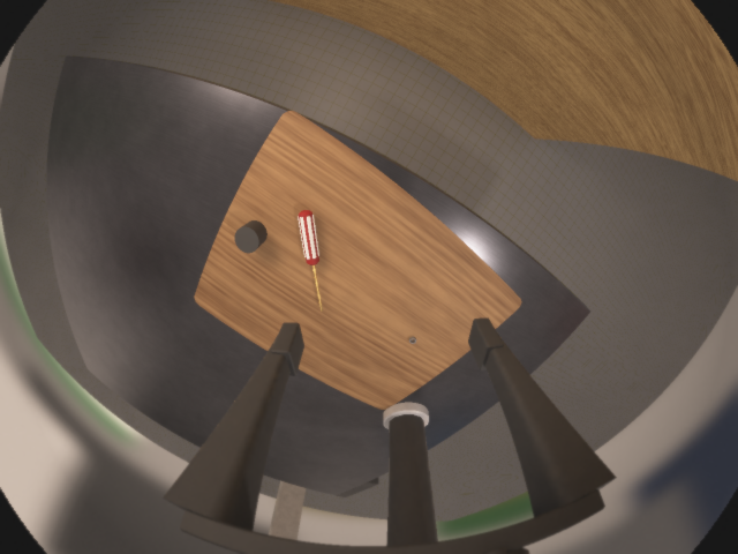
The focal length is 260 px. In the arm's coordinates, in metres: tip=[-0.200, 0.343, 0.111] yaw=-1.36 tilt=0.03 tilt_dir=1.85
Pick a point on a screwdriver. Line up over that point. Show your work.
Screwdriver: at (309, 242)
Spot straight below the gripper: (382, 208)
Gap right in the image ~ -0.083 m
Gap up in the image ~ -0.033 m
Image right, in the arm's axes = (cos(yaw), sin(yaw)) = (cos(-1.36), sin(-1.36)) = (0.209, -0.978)
Image up, in the arm's axes = (-sin(yaw), cos(yaw)) = (0.978, 0.209)
Move = gap right * image right + gap up * image up = -0.083 * (0.209, -0.978) + (-0.033) * (0.978, 0.209) = (-0.050, 0.074) m
New position = tip + move = (-0.200, 0.343) + (-0.050, 0.074) = (-0.250, 0.417) m
Distance to move = sqrt((-0.050)**2 + 0.074**2) = 0.089 m
Lined up to begin with (within 0.02 m)? 0.089 >= 0.02, so no
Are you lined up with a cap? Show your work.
Cap: at (250, 236)
Spot straight below the gripper: (382, 208)
Gap right in the image ~ -0.150 m
Gap up in the image ~ -0.018 m
Image right, in the arm's axes = (cos(yaw), sin(yaw)) = (cos(-1.36), sin(-1.36)) = (0.209, -0.978)
Image up, in the arm's axes = (-sin(yaw), cos(yaw)) = (0.978, 0.209)
Move = gap right * image right + gap up * image up = -0.150 * (0.209, -0.978) + (-0.018) * (0.978, 0.209) = (-0.049, 0.143) m
New position = tip + move = (-0.200, 0.343) + (-0.049, 0.143) = (-0.249, 0.486) m
Distance to move = sqrt((-0.049)**2 + 0.143**2) = 0.151 m
Lined up (within 0.02 m)? 0.151 >= 0.02, so no
